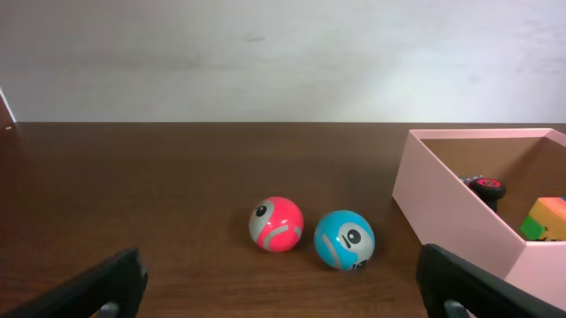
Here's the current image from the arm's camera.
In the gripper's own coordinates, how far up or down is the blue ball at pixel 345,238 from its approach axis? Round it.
down by 4 in

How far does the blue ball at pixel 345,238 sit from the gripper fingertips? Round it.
7 in

